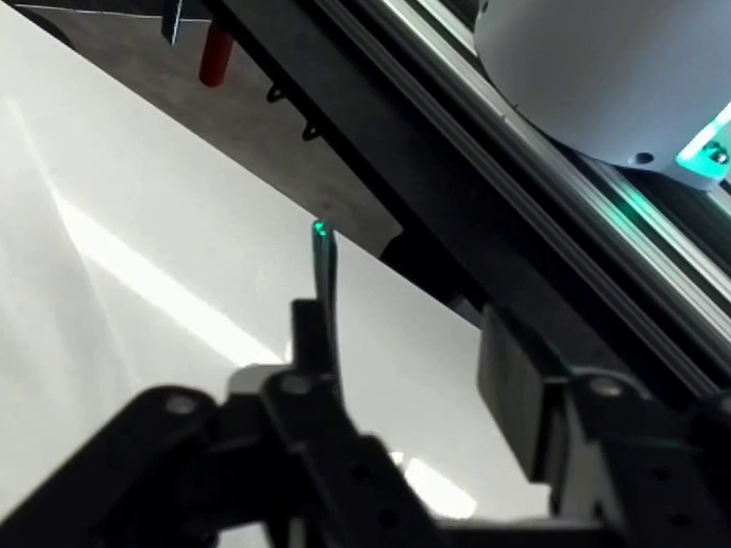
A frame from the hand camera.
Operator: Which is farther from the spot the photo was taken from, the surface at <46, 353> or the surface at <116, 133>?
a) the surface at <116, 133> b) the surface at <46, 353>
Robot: a)
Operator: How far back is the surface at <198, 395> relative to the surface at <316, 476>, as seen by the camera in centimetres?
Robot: 2.4 cm
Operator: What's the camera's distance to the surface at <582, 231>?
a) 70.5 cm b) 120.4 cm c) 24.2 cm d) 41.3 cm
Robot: d)
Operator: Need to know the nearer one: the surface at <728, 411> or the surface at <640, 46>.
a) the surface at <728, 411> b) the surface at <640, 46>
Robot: a)
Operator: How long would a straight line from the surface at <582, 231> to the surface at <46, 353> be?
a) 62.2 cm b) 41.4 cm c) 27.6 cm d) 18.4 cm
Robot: c)
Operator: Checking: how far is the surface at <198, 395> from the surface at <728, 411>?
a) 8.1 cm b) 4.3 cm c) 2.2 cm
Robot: a)
